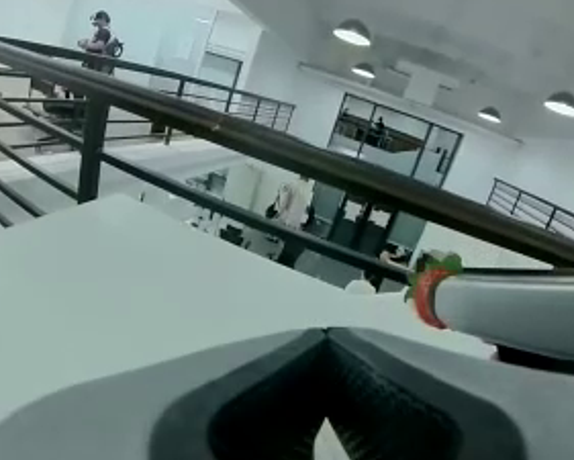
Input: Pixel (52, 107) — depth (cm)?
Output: 250.5cm from the camera.
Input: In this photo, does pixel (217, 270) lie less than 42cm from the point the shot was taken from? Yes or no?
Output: no
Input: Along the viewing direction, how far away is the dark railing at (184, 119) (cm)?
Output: Depth: 75.2cm.
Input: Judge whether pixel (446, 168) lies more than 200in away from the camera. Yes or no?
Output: yes
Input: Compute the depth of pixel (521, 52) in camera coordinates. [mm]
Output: It's about 3498mm away.
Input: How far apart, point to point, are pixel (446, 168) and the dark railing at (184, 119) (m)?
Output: approx 8.643m
